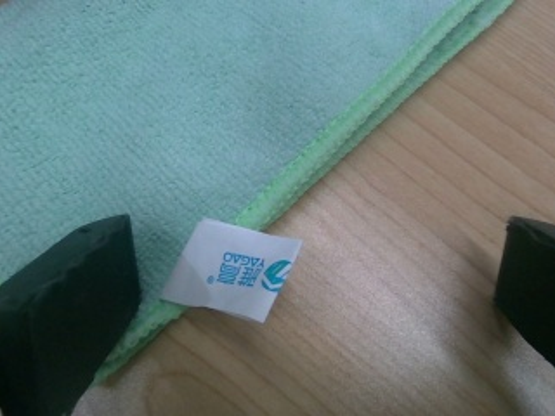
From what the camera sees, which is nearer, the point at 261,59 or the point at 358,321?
the point at 358,321

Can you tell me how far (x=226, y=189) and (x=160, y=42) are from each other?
2.40 inches

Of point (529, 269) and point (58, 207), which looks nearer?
point (529, 269)

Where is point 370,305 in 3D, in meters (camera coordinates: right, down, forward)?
(0.024, 0.025, 0.096)

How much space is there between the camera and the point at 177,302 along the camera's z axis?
0.10 m

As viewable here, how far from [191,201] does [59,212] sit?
0.04 meters

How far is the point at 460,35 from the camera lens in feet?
0.41

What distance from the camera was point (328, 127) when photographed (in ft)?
0.37

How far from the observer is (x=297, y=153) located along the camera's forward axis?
4.39 inches

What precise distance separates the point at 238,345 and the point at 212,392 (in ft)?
0.04

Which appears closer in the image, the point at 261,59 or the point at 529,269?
the point at 529,269

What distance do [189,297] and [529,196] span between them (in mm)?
98

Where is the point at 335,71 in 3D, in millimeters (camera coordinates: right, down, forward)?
(19, -44, 122)

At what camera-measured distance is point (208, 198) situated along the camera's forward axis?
0.353 ft

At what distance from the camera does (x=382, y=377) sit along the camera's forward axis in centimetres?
9.0

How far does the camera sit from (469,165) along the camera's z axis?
0.362 feet

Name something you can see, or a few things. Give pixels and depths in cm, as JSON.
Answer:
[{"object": "white label", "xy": [231, 269], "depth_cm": 9.4}, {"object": "cloth", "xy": [139, 111], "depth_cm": 12.0}]

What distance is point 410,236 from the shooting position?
0.10 metres
